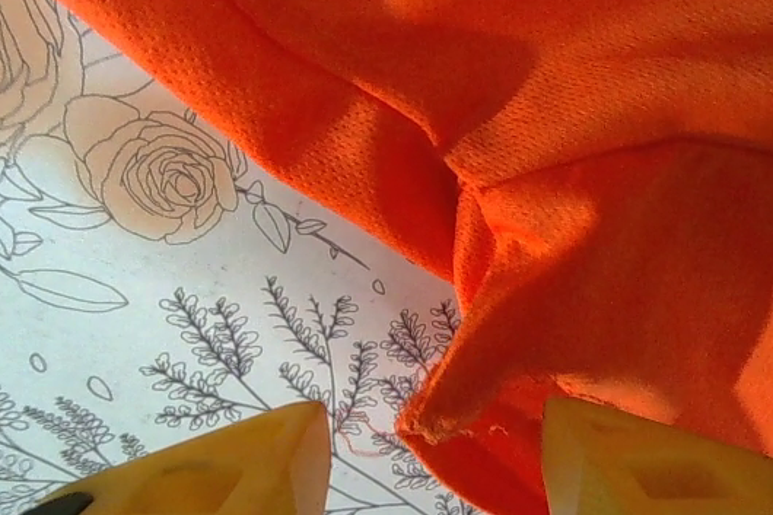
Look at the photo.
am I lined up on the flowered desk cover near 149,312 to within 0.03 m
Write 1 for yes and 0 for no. 0
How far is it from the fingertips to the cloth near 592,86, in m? About 0.068 m straight-line.
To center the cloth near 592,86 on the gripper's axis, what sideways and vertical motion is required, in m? It's 0.030 m to the right and 0.047 m up in the gripper's frame.
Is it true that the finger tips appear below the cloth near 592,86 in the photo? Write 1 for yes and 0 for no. 1.
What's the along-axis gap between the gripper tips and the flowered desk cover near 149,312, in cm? About 3.1 cm.
